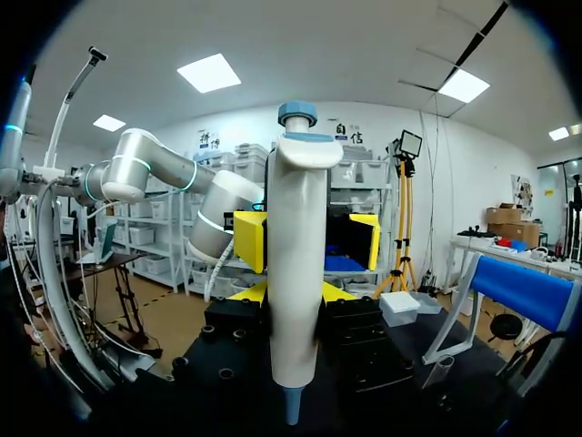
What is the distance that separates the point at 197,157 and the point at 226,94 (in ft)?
3.425

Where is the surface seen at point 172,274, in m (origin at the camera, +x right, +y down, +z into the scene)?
(-1.597, 0.804, 2.040)

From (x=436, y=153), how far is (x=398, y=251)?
1.709 metres

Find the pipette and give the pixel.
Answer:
(293, 228)

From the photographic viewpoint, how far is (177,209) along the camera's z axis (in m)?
2.294

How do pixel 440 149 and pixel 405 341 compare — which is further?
pixel 440 149

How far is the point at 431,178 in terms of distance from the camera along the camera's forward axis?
2131 millimetres

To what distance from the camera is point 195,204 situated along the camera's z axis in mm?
2061

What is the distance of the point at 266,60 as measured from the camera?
152.4 cm

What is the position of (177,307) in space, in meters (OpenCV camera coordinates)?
(-1.323, 1.068, 1.681)

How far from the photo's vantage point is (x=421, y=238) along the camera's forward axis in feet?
7.069

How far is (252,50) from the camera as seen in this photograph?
1.345 m

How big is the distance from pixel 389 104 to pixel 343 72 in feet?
3.116

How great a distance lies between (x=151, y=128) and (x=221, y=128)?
5.651 feet

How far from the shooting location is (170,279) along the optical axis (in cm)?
213.3

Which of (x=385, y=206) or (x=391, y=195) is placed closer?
(x=391, y=195)

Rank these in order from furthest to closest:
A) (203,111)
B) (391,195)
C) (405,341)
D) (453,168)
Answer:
1. (203,111)
2. (453,168)
3. (391,195)
4. (405,341)

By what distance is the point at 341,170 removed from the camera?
1.816 m
